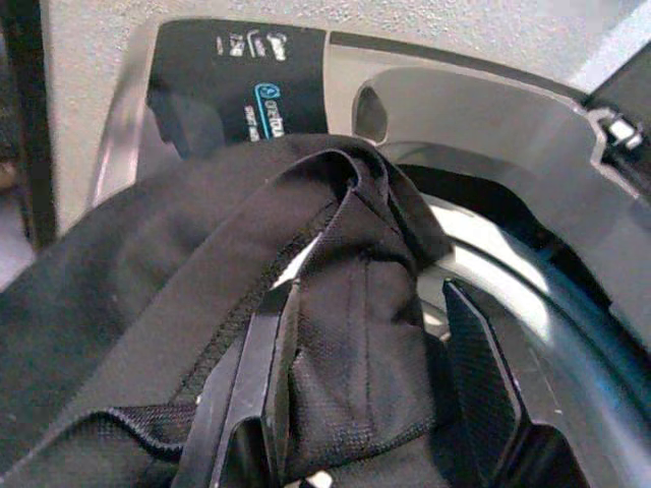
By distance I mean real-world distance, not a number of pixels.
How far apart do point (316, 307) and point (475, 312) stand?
0.143 feet

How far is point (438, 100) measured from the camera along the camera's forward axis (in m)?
0.296

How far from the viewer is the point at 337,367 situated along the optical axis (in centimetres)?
10.4

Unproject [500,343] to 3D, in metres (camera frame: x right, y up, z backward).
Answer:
(0.035, -0.021, -0.082)

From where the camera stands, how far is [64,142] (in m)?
0.441

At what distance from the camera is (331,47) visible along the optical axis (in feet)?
0.842

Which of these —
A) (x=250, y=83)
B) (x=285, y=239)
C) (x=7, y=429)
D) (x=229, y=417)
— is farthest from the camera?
(x=250, y=83)

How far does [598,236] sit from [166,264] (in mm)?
341

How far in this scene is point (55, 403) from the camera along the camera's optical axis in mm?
100

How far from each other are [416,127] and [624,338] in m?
0.255

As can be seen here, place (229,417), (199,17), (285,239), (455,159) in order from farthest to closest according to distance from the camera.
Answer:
(455,159) → (199,17) → (285,239) → (229,417)

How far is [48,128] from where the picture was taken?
42.5 cm

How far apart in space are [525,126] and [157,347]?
0.326 metres

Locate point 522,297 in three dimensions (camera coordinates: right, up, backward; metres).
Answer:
(0.189, -0.059, -0.394)

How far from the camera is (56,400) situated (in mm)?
100

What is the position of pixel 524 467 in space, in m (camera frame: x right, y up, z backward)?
(0.036, -0.041, -0.073)

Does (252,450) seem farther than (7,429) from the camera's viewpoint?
No

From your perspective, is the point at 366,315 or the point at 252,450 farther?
the point at 366,315

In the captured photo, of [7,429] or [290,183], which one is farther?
[290,183]

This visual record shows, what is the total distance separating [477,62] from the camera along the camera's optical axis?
295 mm

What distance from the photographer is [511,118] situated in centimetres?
32.3

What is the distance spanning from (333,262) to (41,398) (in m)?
0.084

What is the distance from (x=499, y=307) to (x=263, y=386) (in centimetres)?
5.6
